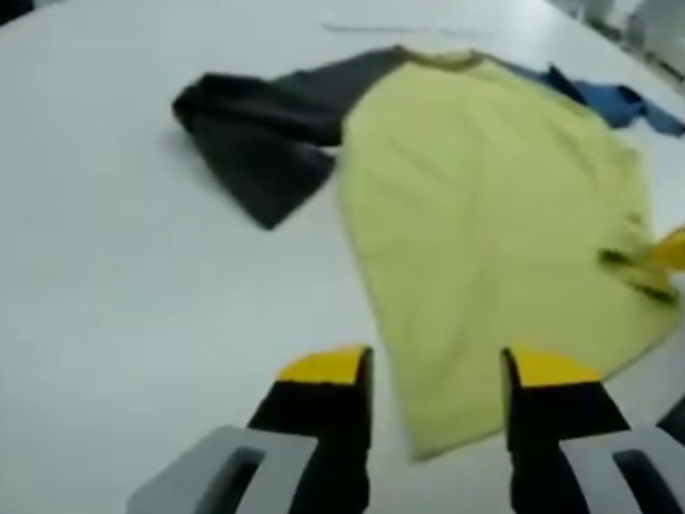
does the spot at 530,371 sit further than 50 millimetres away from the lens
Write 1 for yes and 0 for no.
1
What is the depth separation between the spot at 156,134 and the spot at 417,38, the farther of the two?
Just about 154 millimetres.
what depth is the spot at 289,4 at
The spot at 289,4 sits about 518 millimetres away.
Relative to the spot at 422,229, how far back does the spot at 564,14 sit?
Looks like 471 millimetres.
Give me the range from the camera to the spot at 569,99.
I'd say 352 millimetres.
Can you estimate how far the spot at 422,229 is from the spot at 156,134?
250 millimetres or so.
